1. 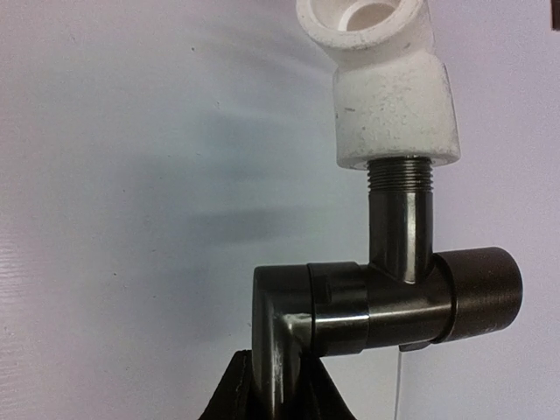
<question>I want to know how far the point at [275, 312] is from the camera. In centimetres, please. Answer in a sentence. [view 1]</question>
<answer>That's 7.2 cm.</answer>
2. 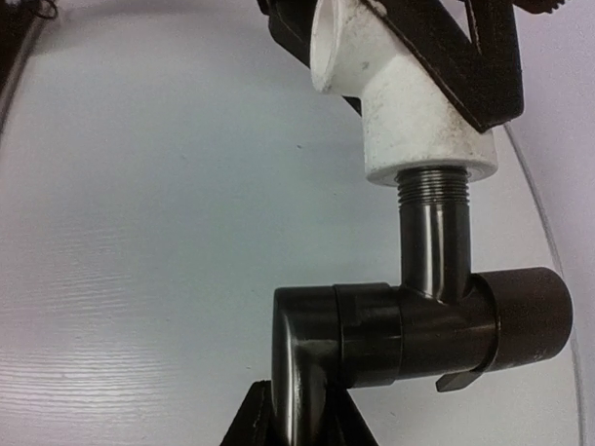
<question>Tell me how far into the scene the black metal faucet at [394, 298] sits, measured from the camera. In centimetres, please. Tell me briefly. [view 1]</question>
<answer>Looks like 7.3 cm.</answer>
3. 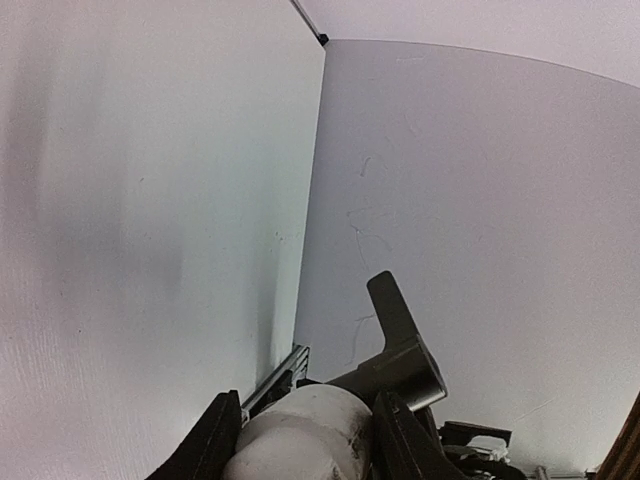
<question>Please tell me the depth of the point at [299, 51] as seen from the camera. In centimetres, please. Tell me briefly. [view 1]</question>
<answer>Depth: 36.9 cm.</answer>
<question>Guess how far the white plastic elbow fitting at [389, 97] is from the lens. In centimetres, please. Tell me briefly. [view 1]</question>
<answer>Estimated at 7.1 cm.</answer>
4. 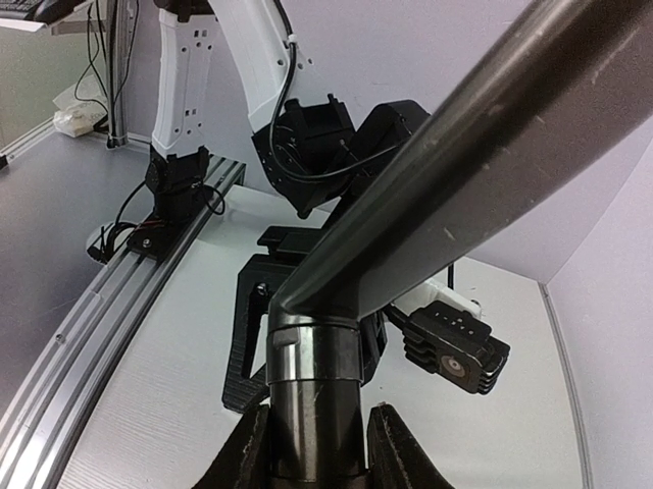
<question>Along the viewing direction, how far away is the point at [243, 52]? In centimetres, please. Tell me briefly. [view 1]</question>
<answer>Depth: 30.5 cm.</answer>
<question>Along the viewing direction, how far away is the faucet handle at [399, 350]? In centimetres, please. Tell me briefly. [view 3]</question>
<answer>Looks like 12.8 cm.</answer>
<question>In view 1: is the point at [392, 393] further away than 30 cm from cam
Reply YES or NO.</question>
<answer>YES</answer>
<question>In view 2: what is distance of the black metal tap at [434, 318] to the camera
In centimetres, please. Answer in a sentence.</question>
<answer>I'd estimate 7.3 cm.</answer>
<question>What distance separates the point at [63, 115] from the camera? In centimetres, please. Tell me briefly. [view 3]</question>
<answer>Maybe 18.4 cm.</answer>
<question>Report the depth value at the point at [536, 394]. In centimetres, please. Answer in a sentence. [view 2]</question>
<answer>The point at [536, 394] sits about 31.8 cm away.</answer>
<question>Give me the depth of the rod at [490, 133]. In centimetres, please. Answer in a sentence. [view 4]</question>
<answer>It's about 4.9 cm away.</answer>
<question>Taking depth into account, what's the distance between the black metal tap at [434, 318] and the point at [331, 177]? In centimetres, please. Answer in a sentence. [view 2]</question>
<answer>My estimate is 27.8 cm.</answer>
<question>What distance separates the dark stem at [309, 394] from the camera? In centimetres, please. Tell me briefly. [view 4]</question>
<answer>Around 8.4 cm.</answer>
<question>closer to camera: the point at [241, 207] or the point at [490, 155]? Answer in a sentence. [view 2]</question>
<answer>The point at [490, 155] sits closer.</answer>
